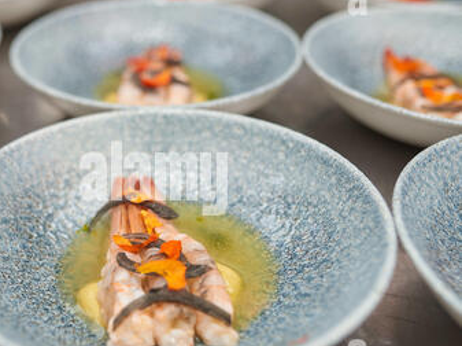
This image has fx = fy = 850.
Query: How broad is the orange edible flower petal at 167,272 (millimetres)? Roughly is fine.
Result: 11 millimetres
